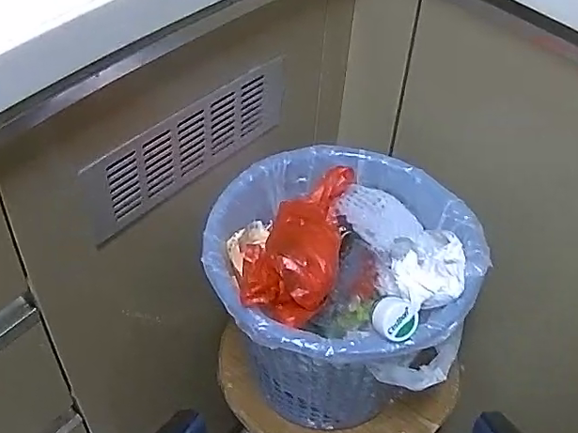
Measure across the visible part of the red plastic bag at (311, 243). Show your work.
Actual size ~ 6.4 cm
Edges: (272, 224), (338, 256)
Size in the image = sqrt((338 - 272)**2 + (256 - 224)**2) = 73 px
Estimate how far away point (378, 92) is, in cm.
72.2
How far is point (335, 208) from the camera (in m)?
0.637
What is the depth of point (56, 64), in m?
0.404
